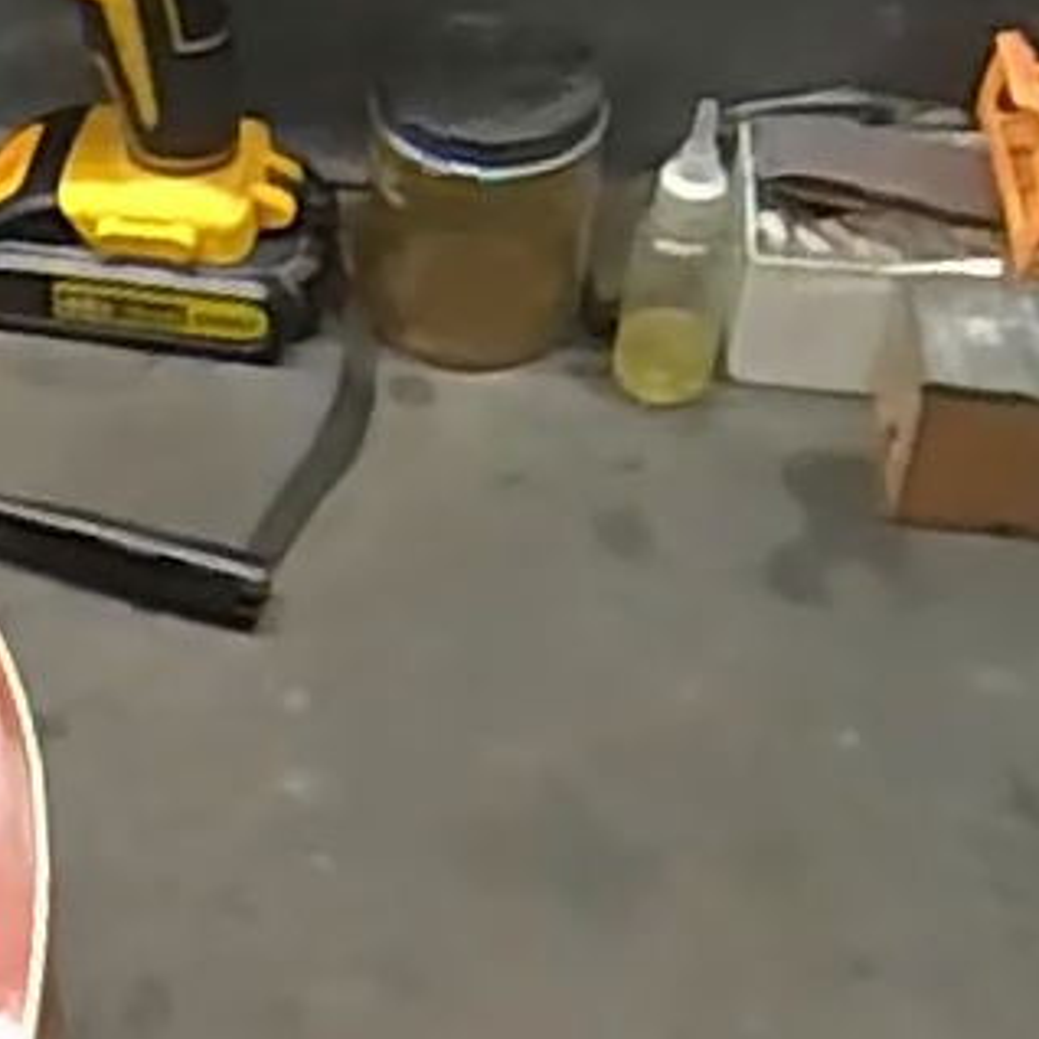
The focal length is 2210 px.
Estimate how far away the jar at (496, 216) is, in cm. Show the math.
Opposite edges: (480, 18), (480, 372)
Actual span ≈ 10.9 cm
Span in the image = 372 - 18 = 354 px
Distance = focal length × actual span / span in the image = 2210 × 10.9 / 354 = 68.0 cm
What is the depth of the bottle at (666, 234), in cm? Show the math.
Opposite edges: (703, 99), (660, 409)
Actual span ≈ 9.3 cm
Span in the image = √((703 - 660)² + (409 - 99)²) = 313 px
Distance = focal length × actual span / span in the image = 2210 × 9.3 / 313 = 65.7 cm
